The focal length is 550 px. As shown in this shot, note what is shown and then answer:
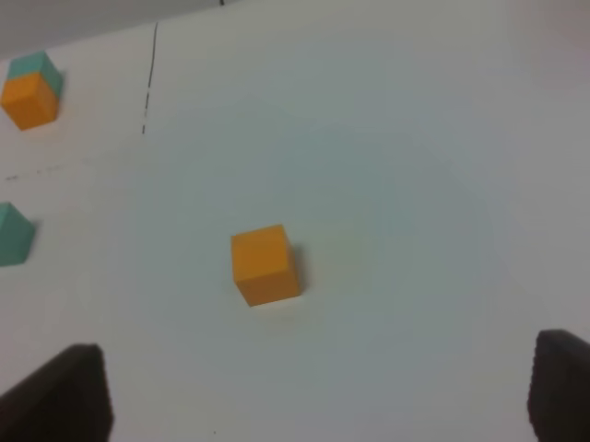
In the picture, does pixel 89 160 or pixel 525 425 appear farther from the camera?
pixel 89 160

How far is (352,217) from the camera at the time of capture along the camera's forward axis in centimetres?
44.4

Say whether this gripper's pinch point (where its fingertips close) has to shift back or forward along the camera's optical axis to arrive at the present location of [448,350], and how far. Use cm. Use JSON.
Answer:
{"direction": "forward", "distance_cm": 23.9}

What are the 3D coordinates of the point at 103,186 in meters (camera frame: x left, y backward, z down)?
(0.179, -0.527, -0.036)

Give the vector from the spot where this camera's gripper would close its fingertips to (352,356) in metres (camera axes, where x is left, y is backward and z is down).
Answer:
(-0.035, -0.249, 0.057)

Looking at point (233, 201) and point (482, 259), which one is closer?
point (482, 259)

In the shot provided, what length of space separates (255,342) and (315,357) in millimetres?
45

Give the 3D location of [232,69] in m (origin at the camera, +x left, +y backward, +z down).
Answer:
(0.066, -0.609, -0.170)

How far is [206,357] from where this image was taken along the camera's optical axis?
390 mm

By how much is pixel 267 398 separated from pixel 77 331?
163mm

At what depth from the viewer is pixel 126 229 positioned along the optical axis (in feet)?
1.590

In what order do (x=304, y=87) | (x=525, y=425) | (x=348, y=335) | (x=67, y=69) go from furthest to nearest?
(x=67, y=69)
(x=304, y=87)
(x=348, y=335)
(x=525, y=425)

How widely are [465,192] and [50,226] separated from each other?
1.186 ft

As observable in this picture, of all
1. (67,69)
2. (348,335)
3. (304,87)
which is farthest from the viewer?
(67,69)

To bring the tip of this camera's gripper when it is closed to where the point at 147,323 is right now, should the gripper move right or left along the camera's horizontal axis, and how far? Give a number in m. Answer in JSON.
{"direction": "left", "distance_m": 0.114}

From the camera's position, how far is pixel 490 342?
357 millimetres

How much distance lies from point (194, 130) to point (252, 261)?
0.220m

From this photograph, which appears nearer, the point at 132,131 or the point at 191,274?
the point at 191,274

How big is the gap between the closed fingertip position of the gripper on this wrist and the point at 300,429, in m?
0.245

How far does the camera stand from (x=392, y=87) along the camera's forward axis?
53.7 centimetres

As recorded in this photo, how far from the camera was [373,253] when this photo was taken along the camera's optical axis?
0.418 m

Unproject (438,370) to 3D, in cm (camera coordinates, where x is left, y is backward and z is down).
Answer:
(-9.2, -35.2, 9.2)

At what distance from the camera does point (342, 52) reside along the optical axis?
23.27 inches

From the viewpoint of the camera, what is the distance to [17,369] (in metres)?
0.413

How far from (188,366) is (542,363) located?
30.9 centimetres

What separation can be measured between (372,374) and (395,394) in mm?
19

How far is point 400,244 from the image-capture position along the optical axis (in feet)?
1.374
